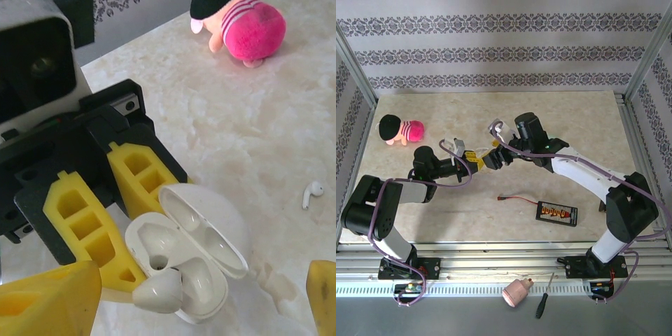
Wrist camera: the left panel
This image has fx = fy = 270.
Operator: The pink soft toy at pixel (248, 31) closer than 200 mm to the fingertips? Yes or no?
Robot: No
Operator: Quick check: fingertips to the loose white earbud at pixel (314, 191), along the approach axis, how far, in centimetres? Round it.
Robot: 18 cm
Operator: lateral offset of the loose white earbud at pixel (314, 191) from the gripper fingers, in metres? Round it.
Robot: 0.12 m to the right
